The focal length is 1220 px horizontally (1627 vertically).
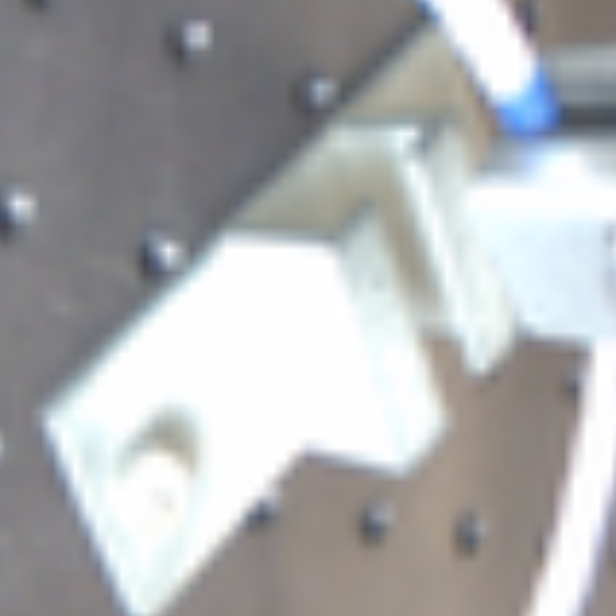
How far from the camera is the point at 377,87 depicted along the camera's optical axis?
0.656 feet

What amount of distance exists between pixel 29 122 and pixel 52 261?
15 millimetres

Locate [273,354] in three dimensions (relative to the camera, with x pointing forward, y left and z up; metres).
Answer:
(0.186, 0.005, -0.005)

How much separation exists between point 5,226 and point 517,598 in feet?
0.391

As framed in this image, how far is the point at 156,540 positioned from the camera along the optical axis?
0.584 feet

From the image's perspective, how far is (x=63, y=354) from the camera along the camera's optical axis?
0.558ft

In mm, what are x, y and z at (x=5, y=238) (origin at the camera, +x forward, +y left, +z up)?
(165, 42, 7)

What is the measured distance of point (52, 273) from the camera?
16.8cm

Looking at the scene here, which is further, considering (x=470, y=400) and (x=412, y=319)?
(x=470, y=400)

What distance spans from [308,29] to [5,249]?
5.9 cm

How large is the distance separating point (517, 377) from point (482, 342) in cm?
4.9

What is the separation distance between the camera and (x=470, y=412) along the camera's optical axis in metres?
0.223

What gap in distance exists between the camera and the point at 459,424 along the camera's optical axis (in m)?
0.221

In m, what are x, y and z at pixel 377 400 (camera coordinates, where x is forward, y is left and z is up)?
(0.172, -0.010, -0.010)

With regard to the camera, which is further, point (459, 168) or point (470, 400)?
point (470, 400)

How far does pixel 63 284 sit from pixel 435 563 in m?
0.085

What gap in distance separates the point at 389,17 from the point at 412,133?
33mm

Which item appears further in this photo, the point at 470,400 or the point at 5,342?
the point at 470,400

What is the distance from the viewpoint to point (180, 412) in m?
0.179

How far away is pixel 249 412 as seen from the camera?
18.6 cm

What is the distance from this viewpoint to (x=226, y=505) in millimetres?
185
